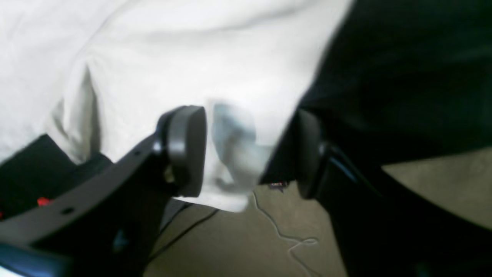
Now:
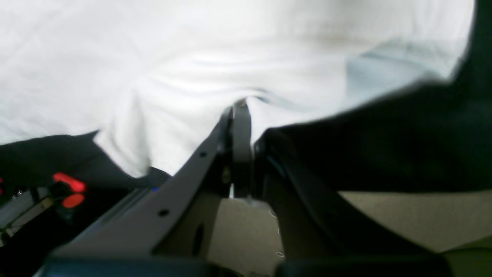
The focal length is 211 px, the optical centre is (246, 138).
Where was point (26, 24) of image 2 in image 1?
out of view
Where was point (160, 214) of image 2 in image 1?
on the gripper
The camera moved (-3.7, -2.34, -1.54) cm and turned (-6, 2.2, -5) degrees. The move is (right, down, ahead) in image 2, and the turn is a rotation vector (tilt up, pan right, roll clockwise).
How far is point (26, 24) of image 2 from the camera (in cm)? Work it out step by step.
Match in image 1: out of view, so can't triangulate
Estimated depth ≈ 16.8 cm
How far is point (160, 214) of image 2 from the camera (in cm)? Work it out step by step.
Match in image 1: it moves with the camera, so can't triangulate
Estimated depth ≈ 5.7 cm
